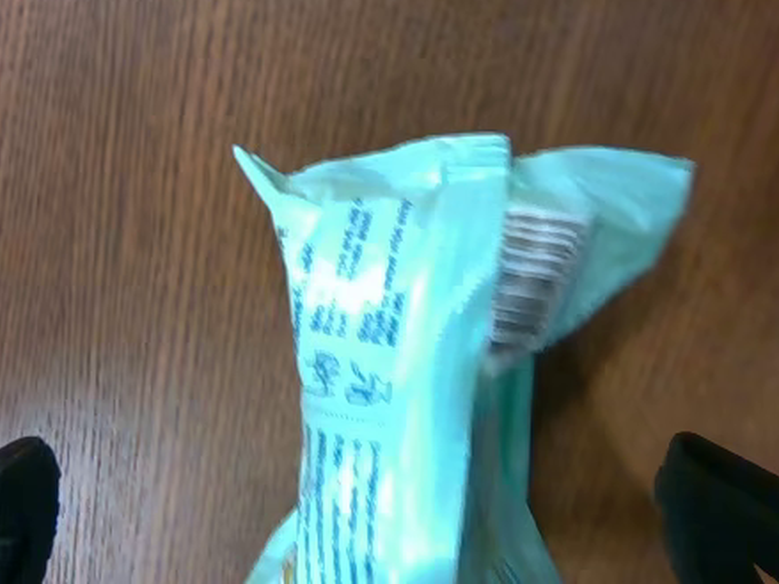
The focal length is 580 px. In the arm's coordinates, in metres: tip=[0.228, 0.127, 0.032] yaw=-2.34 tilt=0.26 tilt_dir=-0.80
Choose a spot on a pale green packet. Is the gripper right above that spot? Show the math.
Pale green packet: at (391, 217)
Going straight down, the gripper lands at: (373, 470)
Gap right in the picture ≈ 0.003 m
Gap up in the picture ≈ 0.040 m
Picture right, in the arm's axes = (cos(yaw), sin(yaw)) = (cos(-2.34), sin(-2.34)) = (-0.696, -0.718)
Picture up, in the arm's axes = (-sin(yaw), cos(yaw)) = (0.718, -0.696)
Move = gap right × picture right + gap up × picture up = 0.003 × (-0.696, -0.718) + 0.040 × (0.718, -0.696) = (0.027, -0.030) m
Goal = tip + move = (0.228, 0.127) + (0.027, -0.030) = (0.255, 0.097) m
Length of the move = √(0.027² + (-0.030)²) = 0.040 m
Lined up (within 0.02 m)? 0.040 ≥ 0.02, so no
